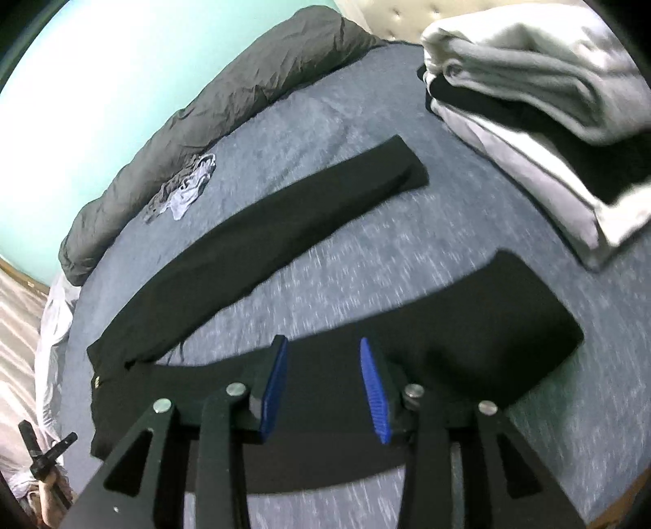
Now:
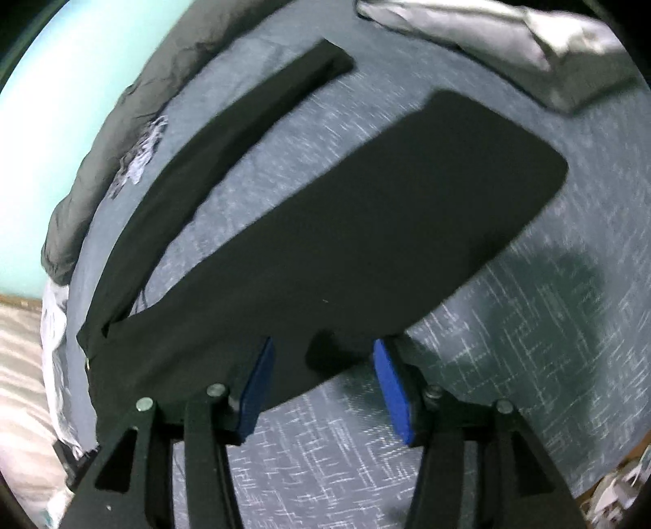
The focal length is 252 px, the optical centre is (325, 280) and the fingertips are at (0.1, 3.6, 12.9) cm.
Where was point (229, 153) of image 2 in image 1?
[297, 242]
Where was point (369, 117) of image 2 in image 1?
[440, 253]
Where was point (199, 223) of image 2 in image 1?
[258, 303]
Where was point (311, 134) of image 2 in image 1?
[385, 253]
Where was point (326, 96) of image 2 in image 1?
[399, 212]
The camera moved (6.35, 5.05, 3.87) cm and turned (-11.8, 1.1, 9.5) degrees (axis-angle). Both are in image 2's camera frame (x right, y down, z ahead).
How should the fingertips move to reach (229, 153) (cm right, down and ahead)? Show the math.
Same point in image 1: (297, 242)
Lens distortion: too large to triangulate
Depth by eye ~ 26.5 cm
Right of the camera ~ -11.8 cm
Down from the camera ~ -15.7 cm
From the fingertips = (right, down, depth) - fingertips = (-11.8, -15.7, 26.5) - (0.1, 3.6, 12.9) = (-11.9, -19.3, 13.6) cm
Would closing now pinch that exact spot? no
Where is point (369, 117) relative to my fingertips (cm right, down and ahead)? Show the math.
Same point in image 1: (440, 253)
Lens distortion: too large to triangulate
Depth by eye ~ 18.5 cm
Right of the camera ~ 3.9 cm
Down from the camera ~ -14.3 cm
From the fingertips = (right, down, depth) - fingertips = (3.9, -14.3, 18.5) - (0.1, 3.6, 12.9) = (3.8, -17.9, 5.6) cm
Would closing now pinch that exact spot? no
